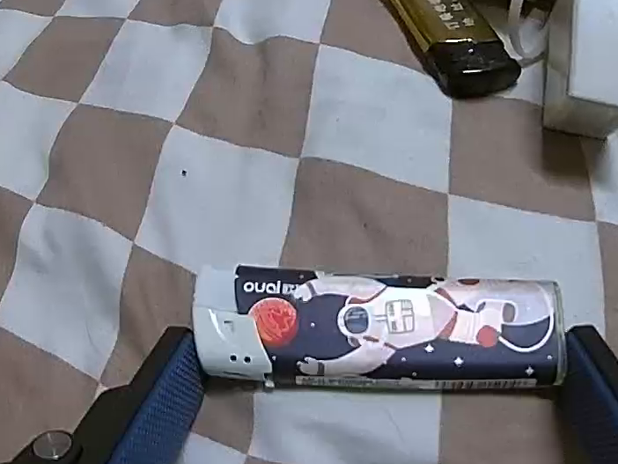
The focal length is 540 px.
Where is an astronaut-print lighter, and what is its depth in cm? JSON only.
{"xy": [275, 326], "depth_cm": 10.6}
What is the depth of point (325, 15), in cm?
16.6
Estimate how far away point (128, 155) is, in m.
0.142
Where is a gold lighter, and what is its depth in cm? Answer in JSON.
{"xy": [456, 43], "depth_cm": 15.3}
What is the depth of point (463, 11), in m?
0.160
